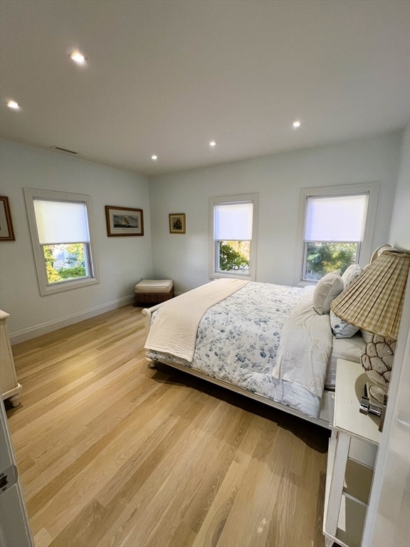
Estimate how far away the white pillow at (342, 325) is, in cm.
165.6
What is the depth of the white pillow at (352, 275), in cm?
213.3
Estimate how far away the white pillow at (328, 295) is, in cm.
199.5
